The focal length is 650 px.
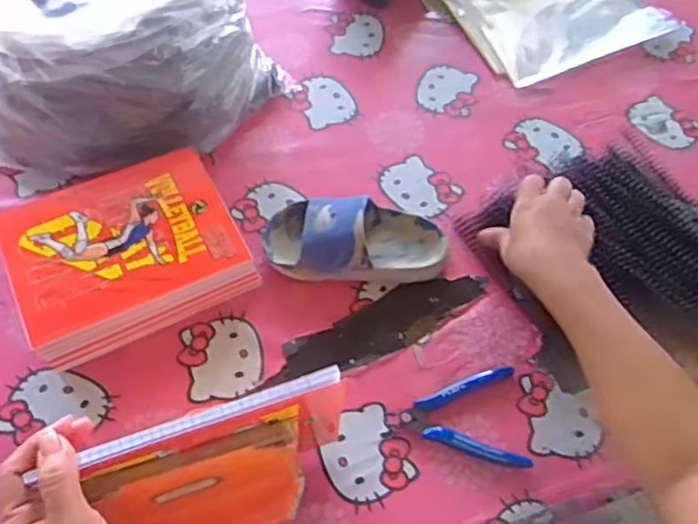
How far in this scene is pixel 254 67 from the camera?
721 mm

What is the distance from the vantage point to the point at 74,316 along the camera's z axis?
21.42 inches

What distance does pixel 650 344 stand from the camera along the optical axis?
503 mm

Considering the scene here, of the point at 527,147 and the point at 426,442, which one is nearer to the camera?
the point at 426,442

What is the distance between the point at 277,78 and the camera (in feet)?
2.434

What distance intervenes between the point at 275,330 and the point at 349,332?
0.069 meters

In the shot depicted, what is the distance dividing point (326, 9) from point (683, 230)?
0.500m

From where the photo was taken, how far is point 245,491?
51.3 centimetres

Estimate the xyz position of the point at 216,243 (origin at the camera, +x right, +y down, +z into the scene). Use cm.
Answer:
(-12.1, -1.7, 58.8)

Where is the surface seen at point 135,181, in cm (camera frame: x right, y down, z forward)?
(-20.6, -7.7, 61.8)

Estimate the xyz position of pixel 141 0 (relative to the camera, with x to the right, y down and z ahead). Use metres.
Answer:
(-0.184, -0.232, 0.566)

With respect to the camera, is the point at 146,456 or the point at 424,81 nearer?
the point at 146,456

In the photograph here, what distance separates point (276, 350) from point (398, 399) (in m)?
0.118

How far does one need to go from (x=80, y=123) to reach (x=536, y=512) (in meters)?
0.529

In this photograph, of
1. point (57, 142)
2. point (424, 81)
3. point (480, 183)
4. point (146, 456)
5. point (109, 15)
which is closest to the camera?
point (146, 456)

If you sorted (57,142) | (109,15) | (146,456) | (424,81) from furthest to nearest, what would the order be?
(424,81), (57,142), (109,15), (146,456)

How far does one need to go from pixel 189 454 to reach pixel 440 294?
0.966 ft

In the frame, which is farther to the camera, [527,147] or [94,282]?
[527,147]

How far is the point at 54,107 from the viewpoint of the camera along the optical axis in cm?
58.9

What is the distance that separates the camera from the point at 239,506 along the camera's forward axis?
20.06 inches

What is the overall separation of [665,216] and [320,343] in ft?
1.237

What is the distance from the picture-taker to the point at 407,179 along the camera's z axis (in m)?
0.702

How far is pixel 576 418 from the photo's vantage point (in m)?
0.577
